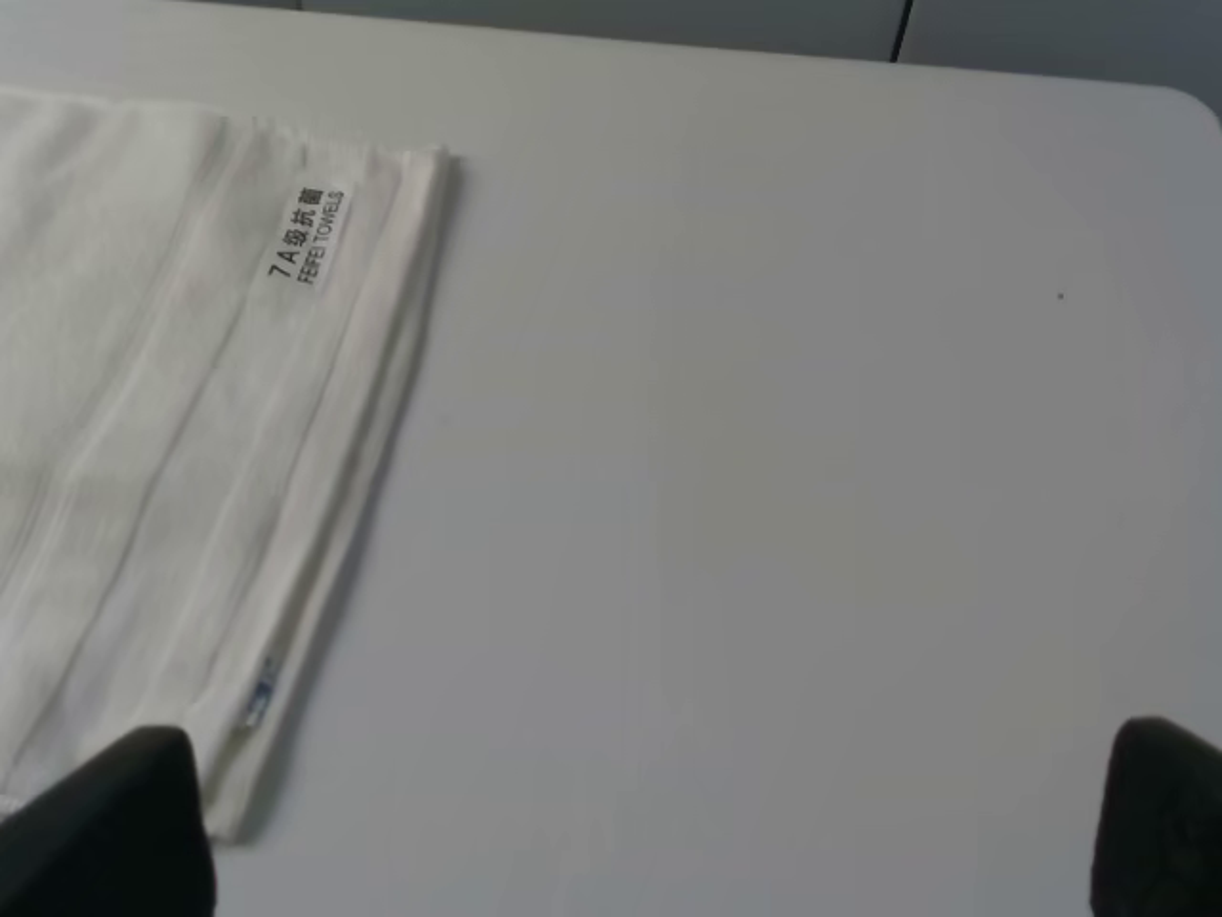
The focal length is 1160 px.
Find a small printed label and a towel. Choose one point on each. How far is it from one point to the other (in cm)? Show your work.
Small printed label: at (298, 256), depth ≈ 52.2 cm
Towel: at (214, 276), depth ≈ 51.3 cm
Offset across the image ≈ 3.6 cm
Depth offset = 52.2 − 51.3 = 0.9 cm
Total distance = √(offset across the image² + depth offset²) = √(3.6² + 0.9²) = 3.7 cm
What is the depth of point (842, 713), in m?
0.424
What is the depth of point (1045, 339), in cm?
52.3
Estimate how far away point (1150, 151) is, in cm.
58.9
